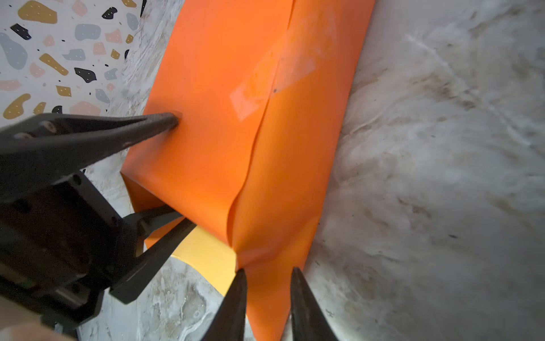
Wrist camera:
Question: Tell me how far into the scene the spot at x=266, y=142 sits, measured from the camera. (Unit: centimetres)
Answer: It's 8.5 cm away.

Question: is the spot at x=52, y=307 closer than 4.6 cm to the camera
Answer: no

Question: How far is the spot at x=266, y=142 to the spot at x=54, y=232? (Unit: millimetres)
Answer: I get 113 mm.

